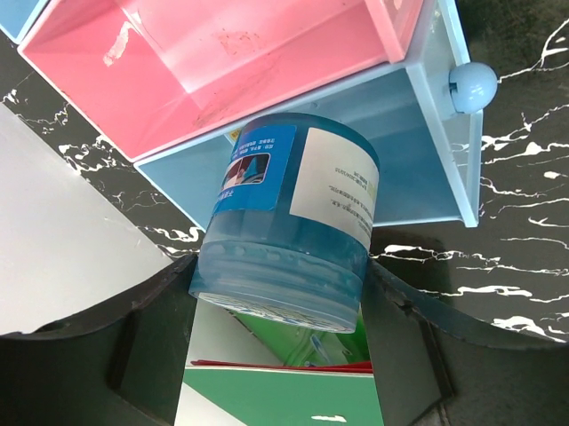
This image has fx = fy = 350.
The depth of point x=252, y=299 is 108 mm.
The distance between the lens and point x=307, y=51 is 157 mm.
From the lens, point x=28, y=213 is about 368 mm away.
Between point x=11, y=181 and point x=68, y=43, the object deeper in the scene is point x=11, y=181.
